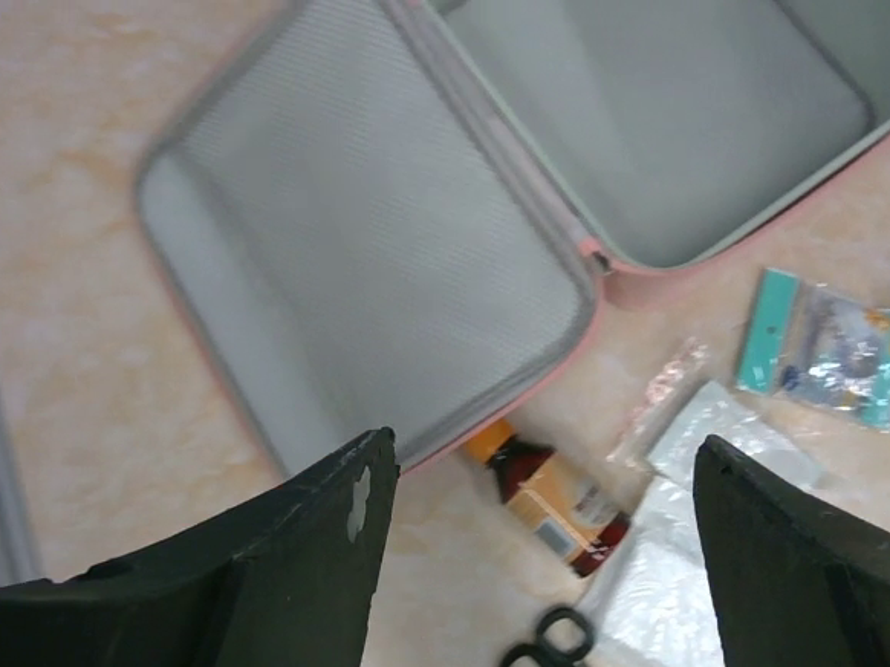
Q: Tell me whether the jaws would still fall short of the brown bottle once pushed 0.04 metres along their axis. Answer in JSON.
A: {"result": true}
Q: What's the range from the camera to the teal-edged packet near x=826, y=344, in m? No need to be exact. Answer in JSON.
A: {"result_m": 0.40}
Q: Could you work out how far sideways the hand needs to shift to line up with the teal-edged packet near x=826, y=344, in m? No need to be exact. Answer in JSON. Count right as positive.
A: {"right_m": 0.18}
